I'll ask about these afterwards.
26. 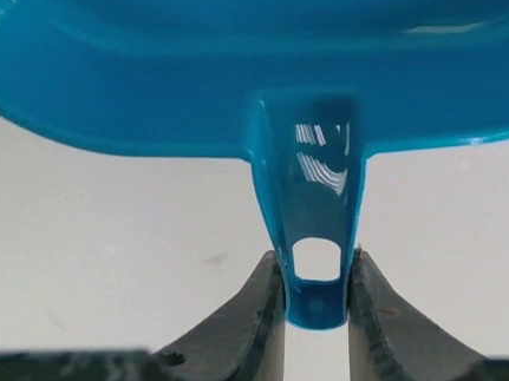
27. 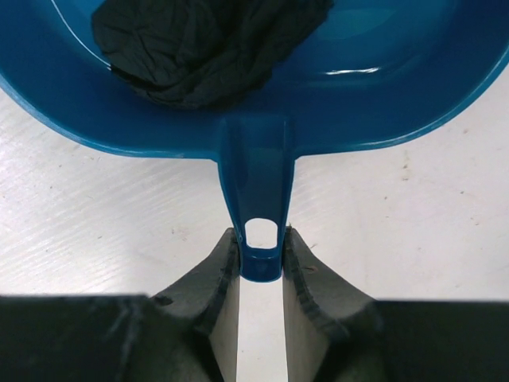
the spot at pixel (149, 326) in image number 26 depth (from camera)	30.4 cm
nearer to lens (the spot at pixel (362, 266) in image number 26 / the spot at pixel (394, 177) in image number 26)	the spot at pixel (362, 266) in image number 26
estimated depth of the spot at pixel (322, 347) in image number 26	29.0 cm
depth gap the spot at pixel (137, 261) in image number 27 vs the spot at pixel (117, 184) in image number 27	3.3 cm
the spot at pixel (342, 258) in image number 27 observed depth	22.9 cm
